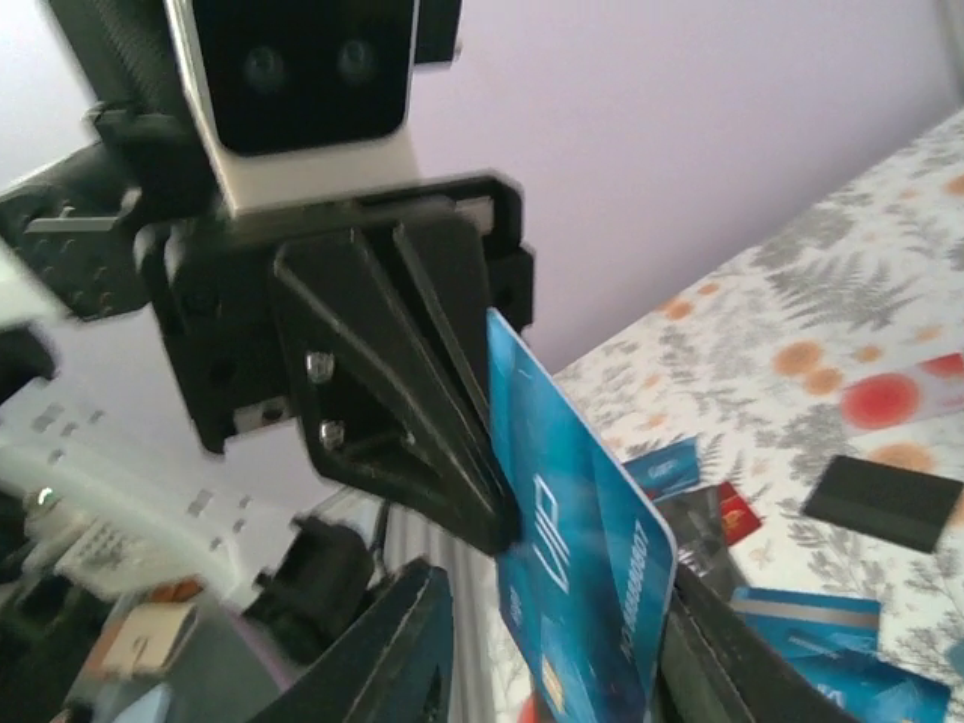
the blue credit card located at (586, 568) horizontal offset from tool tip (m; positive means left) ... -0.004
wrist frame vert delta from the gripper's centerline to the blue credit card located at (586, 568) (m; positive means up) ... +0.002
